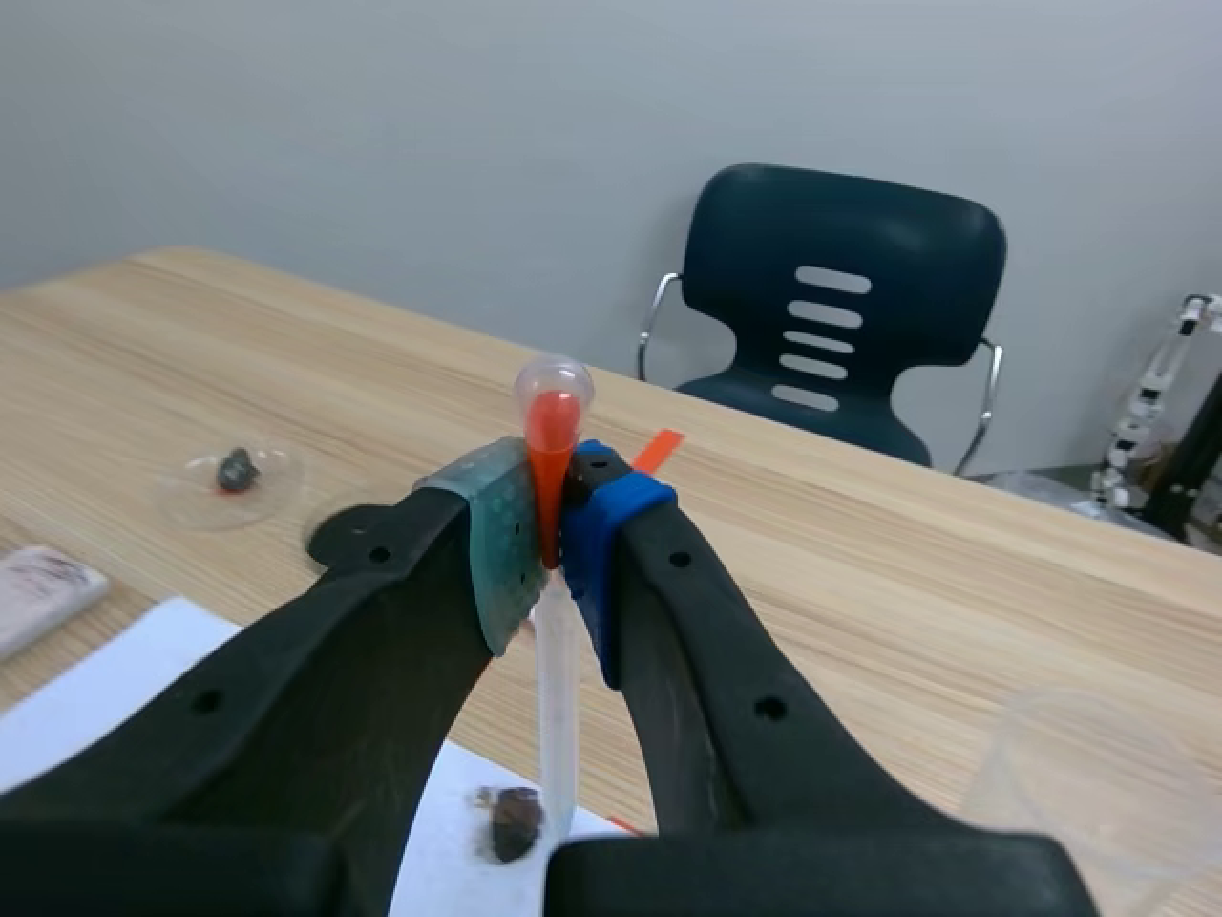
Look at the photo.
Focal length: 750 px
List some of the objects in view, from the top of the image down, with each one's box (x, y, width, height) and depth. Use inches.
dark green chair: [638, 164, 368, 310], 43.7 in
clear petri dish: [155, 441, 149, 90], 19.7 in
dark small rock: [216, 447, 44, 46], 20.1 in
white eraser: [0, 546, 109, 113], 16.0 in
white paper sheet: [0, 598, 622, 319], 12.4 in
clear plastic cup: [960, 690, 262, 227], 11.2 in
dark small rock: [491, 787, 51, 77], 12.6 in

